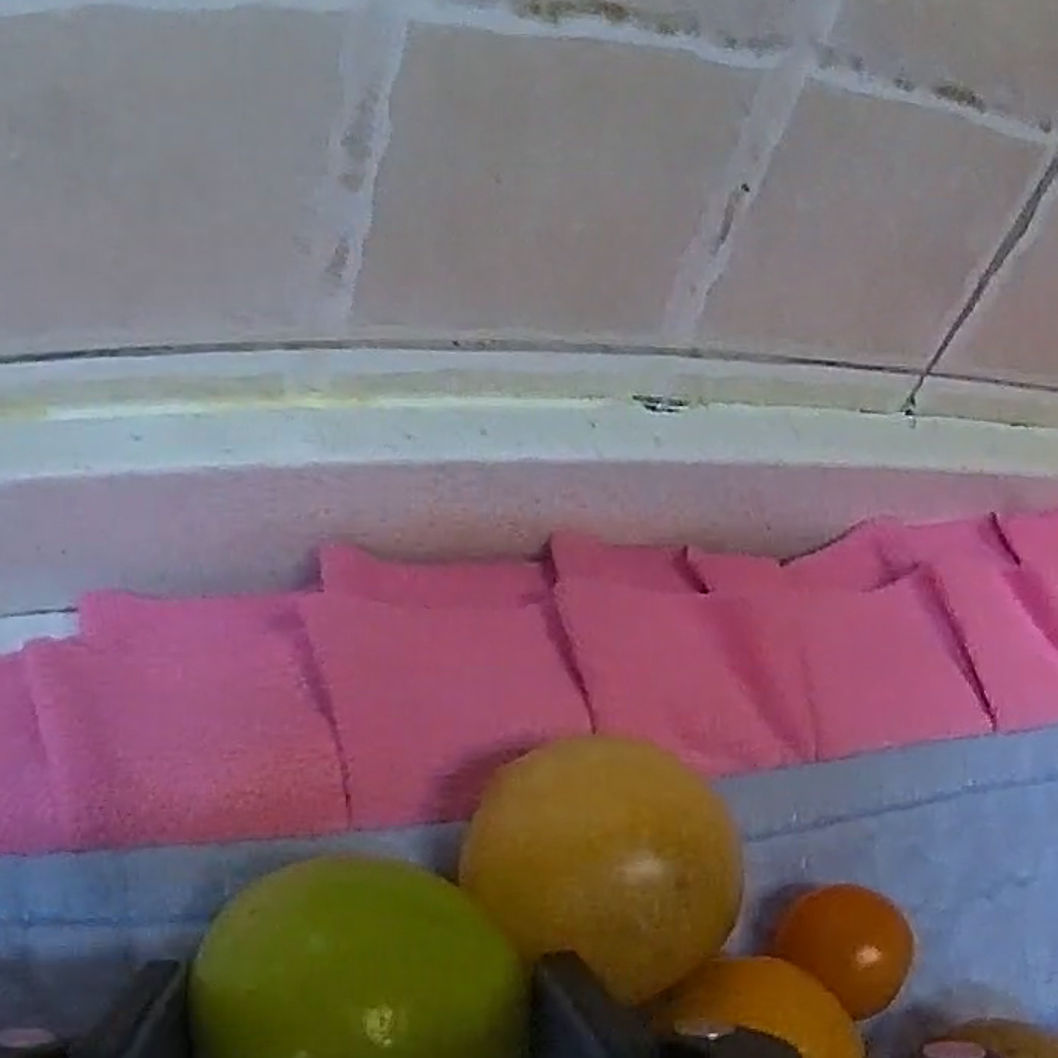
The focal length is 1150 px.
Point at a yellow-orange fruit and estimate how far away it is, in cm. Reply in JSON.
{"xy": [600, 869], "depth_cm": 16.0}
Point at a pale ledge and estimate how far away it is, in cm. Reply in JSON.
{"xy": [46, 463], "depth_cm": 20.2}
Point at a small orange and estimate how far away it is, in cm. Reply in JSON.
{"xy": [846, 954], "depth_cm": 17.7}
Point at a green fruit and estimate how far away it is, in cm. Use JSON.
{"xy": [360, 1023], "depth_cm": 12.6}
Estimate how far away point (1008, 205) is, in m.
0.200
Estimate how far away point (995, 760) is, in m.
0.221
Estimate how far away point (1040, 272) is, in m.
0.217
